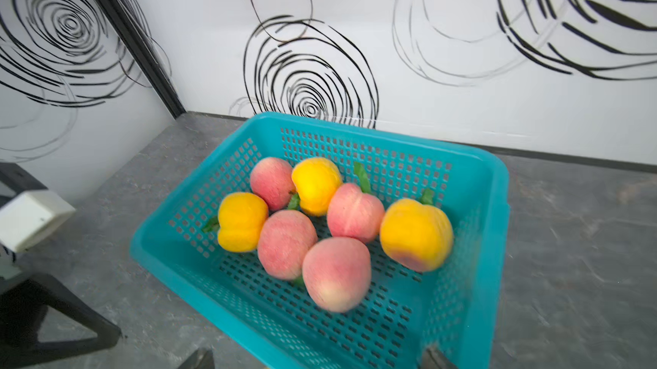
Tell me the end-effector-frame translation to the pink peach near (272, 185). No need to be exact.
7 centimeters left, 7 centimeters down, 26 centimeters forward
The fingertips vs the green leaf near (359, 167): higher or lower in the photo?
Lower
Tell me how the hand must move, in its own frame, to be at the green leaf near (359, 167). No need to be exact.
4 centimeters right, 3 centimeters down, 23 centimeters forward
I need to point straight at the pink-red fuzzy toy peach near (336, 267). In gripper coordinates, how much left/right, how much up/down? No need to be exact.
1 centimeter right; 9 centimeters down
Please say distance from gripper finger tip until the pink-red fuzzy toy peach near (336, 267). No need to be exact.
Approximately 17 centimeters
